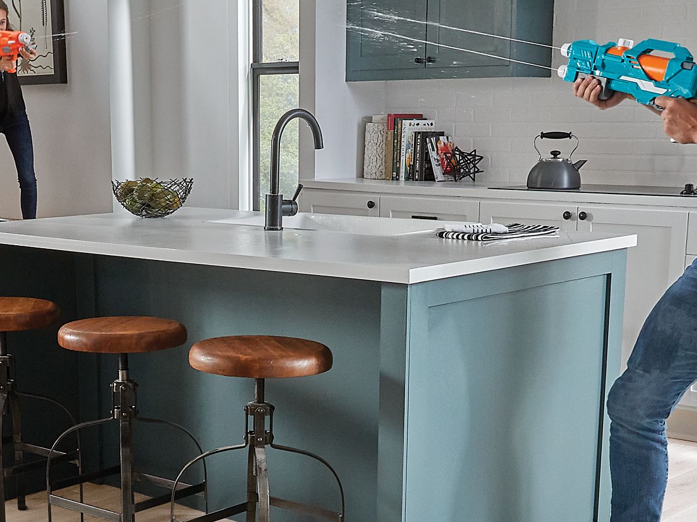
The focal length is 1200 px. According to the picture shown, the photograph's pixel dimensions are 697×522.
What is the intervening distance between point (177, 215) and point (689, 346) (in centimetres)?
163

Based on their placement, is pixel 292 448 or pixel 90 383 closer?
pixel 292 448

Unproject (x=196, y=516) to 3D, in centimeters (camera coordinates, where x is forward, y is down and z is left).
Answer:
(316, 68, 41)

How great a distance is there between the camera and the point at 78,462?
130 inches

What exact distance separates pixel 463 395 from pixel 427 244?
36 centimetres

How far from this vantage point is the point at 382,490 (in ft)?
7.97

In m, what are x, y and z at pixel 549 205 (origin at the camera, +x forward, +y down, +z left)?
(4.34, -0.20, -0.71)

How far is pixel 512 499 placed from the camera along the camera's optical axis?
2.74 meters

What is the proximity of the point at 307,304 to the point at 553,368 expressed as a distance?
577 millimetres

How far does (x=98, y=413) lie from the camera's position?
3.37m

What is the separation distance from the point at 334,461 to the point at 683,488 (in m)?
1.30

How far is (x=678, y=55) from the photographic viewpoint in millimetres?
2158

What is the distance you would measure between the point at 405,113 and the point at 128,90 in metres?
1.89

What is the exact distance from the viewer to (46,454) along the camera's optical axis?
9.92 feet

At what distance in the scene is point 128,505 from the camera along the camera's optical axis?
8.81 ft

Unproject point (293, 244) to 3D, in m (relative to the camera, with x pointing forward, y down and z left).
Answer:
(2.69, -0.04, 0.13)

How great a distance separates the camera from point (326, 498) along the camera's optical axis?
2.88 m

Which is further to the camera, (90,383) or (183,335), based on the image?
(90,383)

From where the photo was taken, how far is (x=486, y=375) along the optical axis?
2587 mm

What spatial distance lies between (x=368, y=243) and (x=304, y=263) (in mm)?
388

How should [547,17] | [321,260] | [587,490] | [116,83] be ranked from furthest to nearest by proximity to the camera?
[116,83] → [547,17] → [587,490] → [321,260]

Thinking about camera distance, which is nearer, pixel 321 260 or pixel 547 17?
pixel 321 260

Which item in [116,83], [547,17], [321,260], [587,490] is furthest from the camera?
[116,83]
